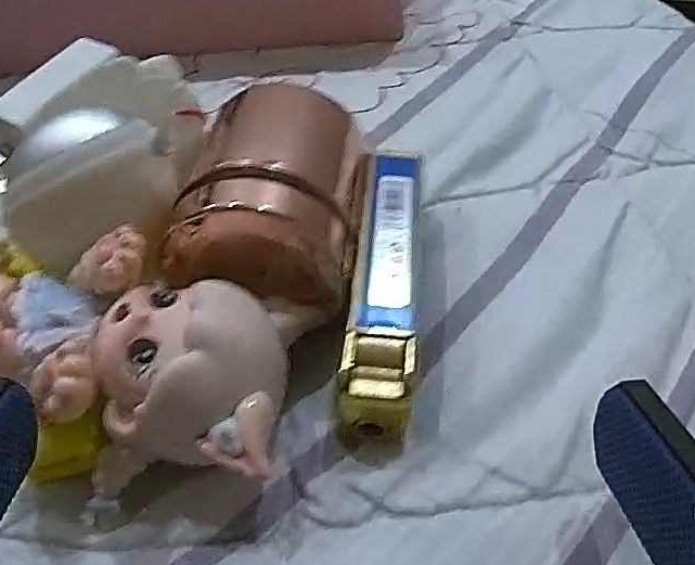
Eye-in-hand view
Operator: If I'm looking through this camera, how far away is the copper-coloured round case at pixel column 271, row 203?
Robot: Around 5.7 inches.
Operator: If I'm looking through this camera, how far away is the surface at column 617, row 428?
Robot: Around 4.1 inches.
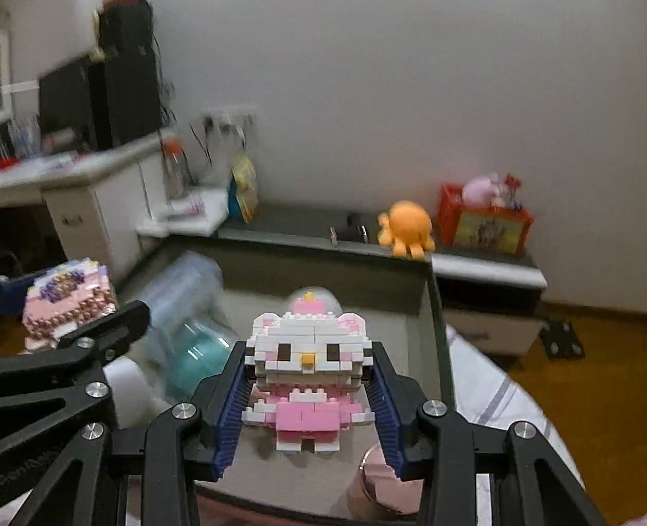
Operator: If I'm looking through this camera, how far away is the low grey cabinet at pixel column 483, row 264?
Robot: Around 38.0 inches.
Operator: If I'm looking through this camera, how far away is the surface at column 458, row 199?
Robot: Around 41.2 inches.
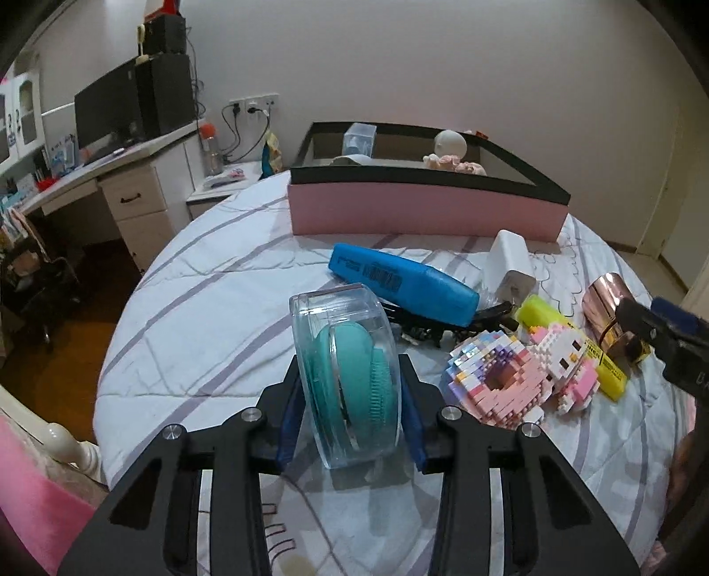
Operator: If I'm looking through this camera, how far away is the blue highlighter at pixel column 399, row 278?
Robot: Around 5.6 inches.
Operator: If I'm looking through this camera, how far away is the teal brush at pixel column 350, row 377?
Robot: Around 3.2 inches.
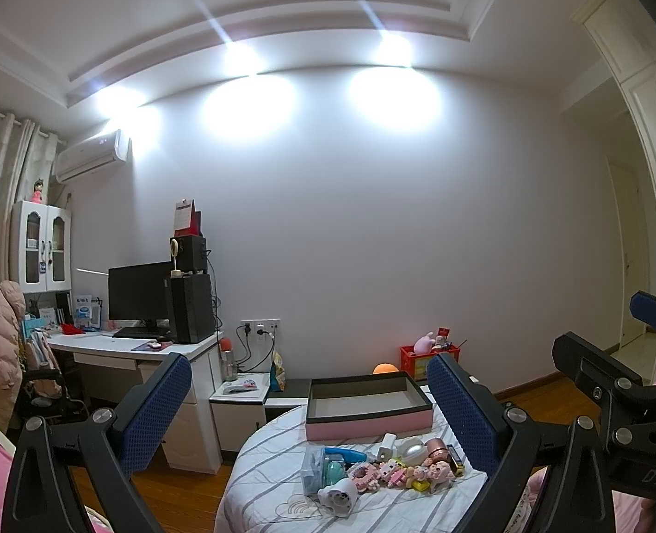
Operator: If I'm looking through this camera, how far away is the surface at column 114, row 111?
Robot: Around 65.1 inches.
Operator: If I'm looking through this camera, how far away is the surface at column 466, row 68?
Robot: Around 66.2 inches.
